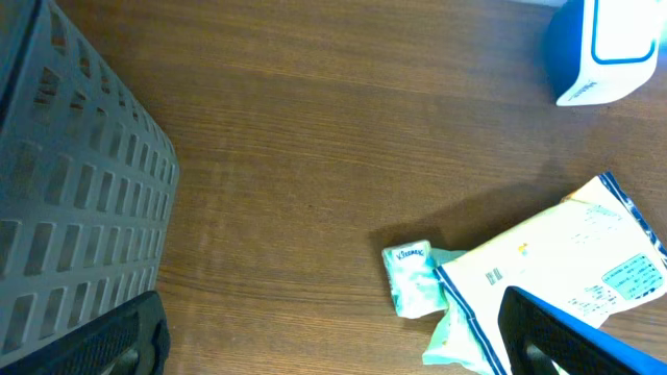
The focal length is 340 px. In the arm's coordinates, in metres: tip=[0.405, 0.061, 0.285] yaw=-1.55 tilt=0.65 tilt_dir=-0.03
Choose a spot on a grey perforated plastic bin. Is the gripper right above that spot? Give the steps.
Grey perforated plastic bin: at (89, 166)
Where the gripper would land: (322, 267)
Error right in the picture ≈ -0.148 m
Error up in the picture ≈ 0.067 m
Picture right, in the arm's axes = (cos(yaw), sin(yaw)) = (cos(-1.55), sin(-1.55)) = (0.021, -1.000)
Picture up, in the arm's axes = (-sin(yaw), cos(yaw)) = (1.000, 0.021)
Move = error right · picture right + error up · picture up = -0.148 · (0.021, -1.000) + 0.067 · (1.000, 0.021) = (0.064, 0.149) m
Target = tip + move = (0.405, 0.061) + (0.064, 0.149) = (0.469, 0.210) m
Distance to move = √(0.064² + 0.149²) = 0.162 m
Lined up (within 0.02 m)? 0.162 ≥ 0.02, so no
